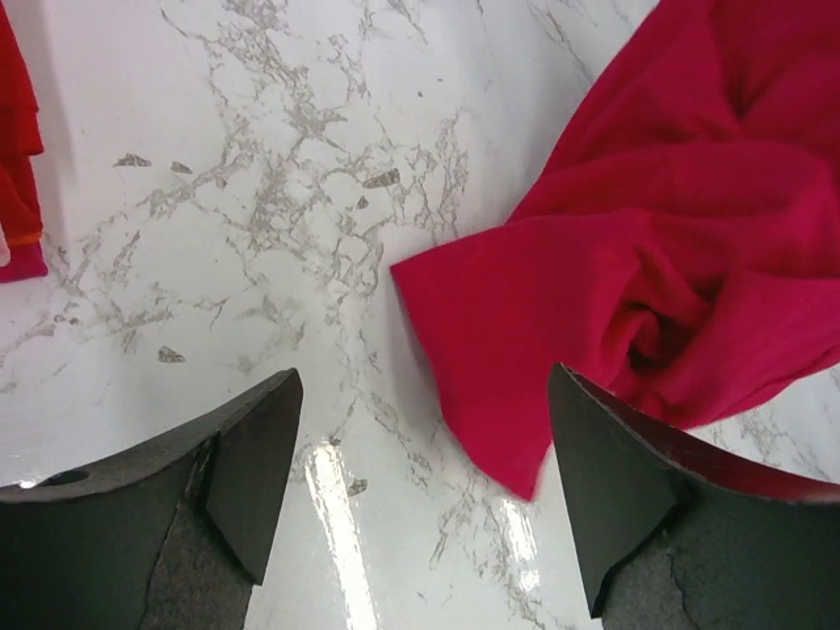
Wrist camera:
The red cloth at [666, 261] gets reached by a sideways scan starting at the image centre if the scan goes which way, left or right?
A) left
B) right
B

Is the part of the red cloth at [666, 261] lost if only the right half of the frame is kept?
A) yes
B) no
B

